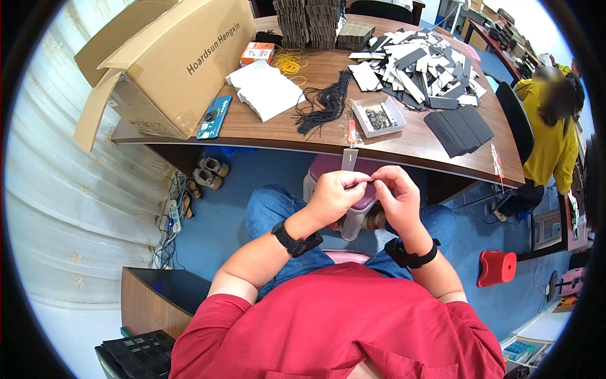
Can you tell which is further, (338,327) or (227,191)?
(227,191)

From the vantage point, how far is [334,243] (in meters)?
1.061

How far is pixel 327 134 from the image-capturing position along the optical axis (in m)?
0.441

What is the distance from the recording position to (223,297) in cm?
23.0

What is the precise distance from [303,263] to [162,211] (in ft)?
3.889

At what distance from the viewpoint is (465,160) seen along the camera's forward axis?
1.244ft

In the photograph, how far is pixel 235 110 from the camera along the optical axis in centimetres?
50.7

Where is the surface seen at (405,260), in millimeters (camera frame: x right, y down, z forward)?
(204, 152, 326)

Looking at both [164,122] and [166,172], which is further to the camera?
[166,172]

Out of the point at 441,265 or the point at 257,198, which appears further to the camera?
the point at 257,198

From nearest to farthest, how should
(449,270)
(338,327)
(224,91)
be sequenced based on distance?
(338,327) < (449,270) < (224,91)

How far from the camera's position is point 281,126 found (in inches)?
18.20

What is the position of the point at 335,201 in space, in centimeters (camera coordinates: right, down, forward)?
(5.1, 2.7, 29.5)

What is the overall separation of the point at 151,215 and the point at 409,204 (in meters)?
1.427

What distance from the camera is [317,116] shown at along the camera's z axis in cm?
45.5

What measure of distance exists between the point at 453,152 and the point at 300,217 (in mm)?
410

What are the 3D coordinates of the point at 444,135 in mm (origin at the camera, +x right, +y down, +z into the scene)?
(366, -124, 395)

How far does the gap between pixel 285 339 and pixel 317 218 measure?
18.5 centimetres

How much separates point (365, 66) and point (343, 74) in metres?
0.084

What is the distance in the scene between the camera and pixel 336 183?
292 mm

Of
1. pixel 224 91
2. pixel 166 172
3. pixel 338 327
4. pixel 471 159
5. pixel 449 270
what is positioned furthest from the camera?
pixel 166 172

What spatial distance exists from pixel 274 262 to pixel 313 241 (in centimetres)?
8.3

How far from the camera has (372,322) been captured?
0.179m
